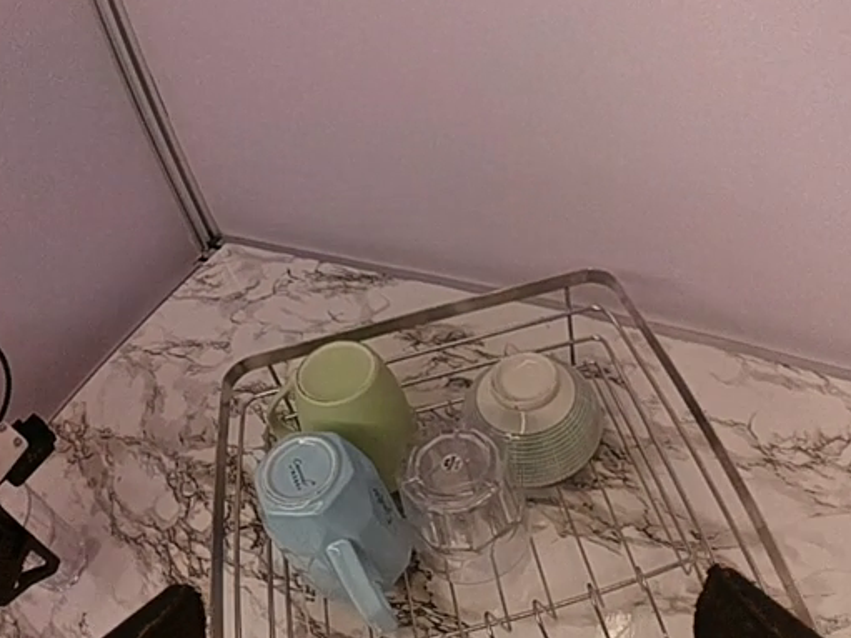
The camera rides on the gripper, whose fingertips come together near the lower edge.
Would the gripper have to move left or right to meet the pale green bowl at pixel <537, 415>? Right.
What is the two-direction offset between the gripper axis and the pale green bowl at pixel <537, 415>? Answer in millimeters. Right 66 mm and down 134 mm.
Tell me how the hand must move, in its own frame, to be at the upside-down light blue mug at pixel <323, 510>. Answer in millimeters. Left 63 mm, down 128 mm and forward 161 mm.
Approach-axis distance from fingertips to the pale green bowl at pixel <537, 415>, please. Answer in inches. 10.3 in.
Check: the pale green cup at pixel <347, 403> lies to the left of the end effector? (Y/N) Y.
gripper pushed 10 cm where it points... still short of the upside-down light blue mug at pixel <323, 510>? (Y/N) Y.
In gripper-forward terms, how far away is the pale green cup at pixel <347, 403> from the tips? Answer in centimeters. 23.9 cm.
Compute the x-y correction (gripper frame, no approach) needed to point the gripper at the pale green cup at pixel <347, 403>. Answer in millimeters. Left 59 mm and down 109 mm.
